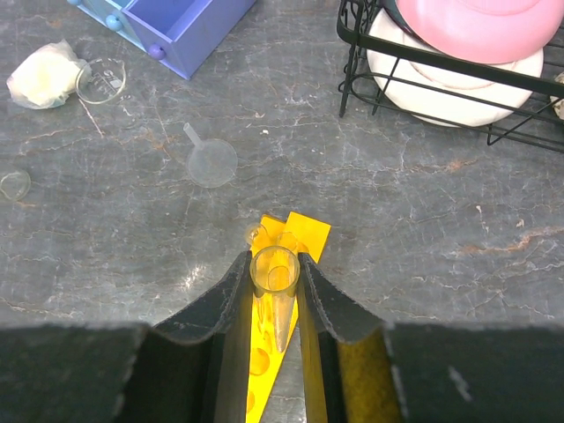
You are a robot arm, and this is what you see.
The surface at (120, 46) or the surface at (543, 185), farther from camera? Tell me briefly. It would be the surface at (120, 46).
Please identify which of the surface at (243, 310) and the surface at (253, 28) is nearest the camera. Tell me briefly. Closer: the surface at (243, 310)
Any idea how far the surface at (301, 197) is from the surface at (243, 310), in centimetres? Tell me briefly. I get 31 centimetres.
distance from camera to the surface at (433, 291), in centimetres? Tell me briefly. Estimated at 38 centimetres.
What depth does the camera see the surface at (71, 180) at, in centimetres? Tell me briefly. Close to 43 centimetres.
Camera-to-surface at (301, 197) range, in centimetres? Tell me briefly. Roughly 41 centimetres from the viewpoint.
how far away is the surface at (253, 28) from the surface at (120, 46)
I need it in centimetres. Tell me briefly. It's about 19 centimetres.
